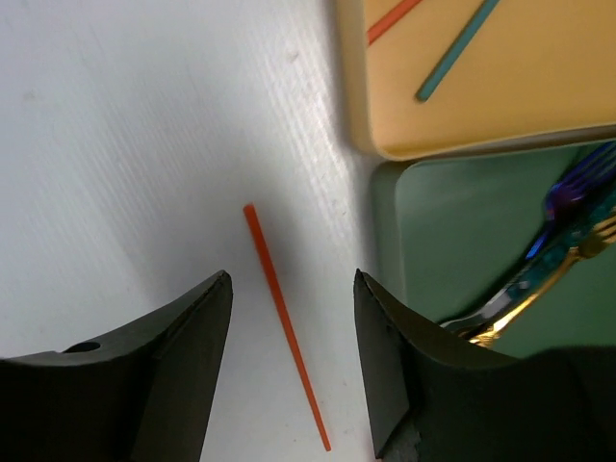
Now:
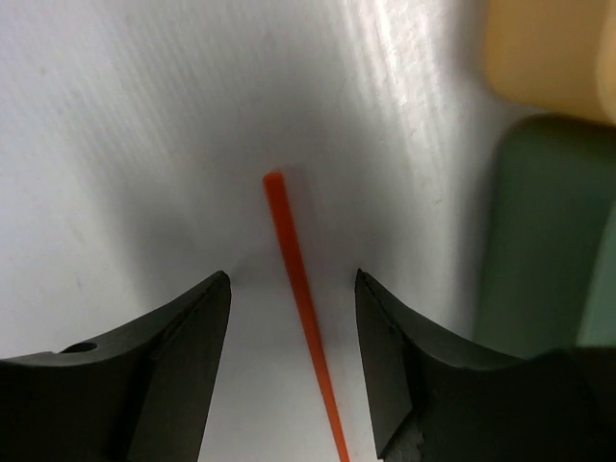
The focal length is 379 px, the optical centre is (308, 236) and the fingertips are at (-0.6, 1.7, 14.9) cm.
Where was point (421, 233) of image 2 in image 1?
[337, 233]
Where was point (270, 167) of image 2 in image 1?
[247, 201]
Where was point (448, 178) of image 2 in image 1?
[347, 200]
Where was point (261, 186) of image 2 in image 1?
[242, 213]
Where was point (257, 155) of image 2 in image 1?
[238, 194]
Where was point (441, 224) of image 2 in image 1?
[347, 226]
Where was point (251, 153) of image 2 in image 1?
[235, 194]
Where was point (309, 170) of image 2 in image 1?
[269, 202]
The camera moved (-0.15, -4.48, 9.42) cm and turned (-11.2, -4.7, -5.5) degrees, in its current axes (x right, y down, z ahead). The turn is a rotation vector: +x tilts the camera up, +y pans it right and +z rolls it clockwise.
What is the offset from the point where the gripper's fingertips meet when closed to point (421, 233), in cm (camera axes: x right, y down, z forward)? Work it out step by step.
In image 1: (337, 233)
Lens distortion: small
Without the rotation = (337, 233) rotated by (11.2, 4.7, 5.5) degrees = (373, 162)
Shift in y = 162 − 233 = -71 px
Pixels from centre = 162 − 236 = -74 px
Depth = (focal length × move down − pixels from centre × move ahead) / shift = (379 × (-4.48) − (-74) × 9.42) / (-71) = (-1697.92 − (-697.08)) / (-71) = -1000.84 / (-71) = 14.1 cm
Right of the camera = (x − centre x) × depth / focal length = (421 − 308) × 14.1 / 379 = 4.2 cm
Down from the camera = (y − centre y) × depth / focal length = (233 − 236) × 14.1 / 379 = -0.1 cm
Offset = (right, down, depth) − fingertips = (4.2, -0.1, 14.1) − (-0.6, 1.7, 14.9) = (4.8, -1.8, -0.8) cm
Between the fingers? no
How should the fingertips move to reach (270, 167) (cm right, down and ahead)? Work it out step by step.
In image 1: (247, 201)
Lens distortion: small
Without the rotation = (247, 201) rotated by (11.2, 4.7, 5.5) degrees = (284, 120)
Shift in y = 120 − 167 = -47 px
Pixels from centre = 120 − 236 = -116 px
Depth = (focal length × move down − pixels from centre × move ahead) / shift = (379 × (-4.48) − (-116) × 9.42) / (-47) = (-1697.92 − (-1092.72)) / (-47) = -605.2 / (-47) = 12.9 cm
Right of the camera = (x − centre x) × depth / focal length = (270 − 308) × 12.9 / 379 = -1.3 cm
Down from the camera = (y − centre y) × depth / focal length = (167 − 236) × 12.9 / 379 = -2.3 cm
Offset = (right, down, depth) − fingertips = (-1.3, -2.3, 12.9) − (-0.6, 1.7, 14.9) = (-0.7, -4.0, -2.0) cm
Between the fingers? no
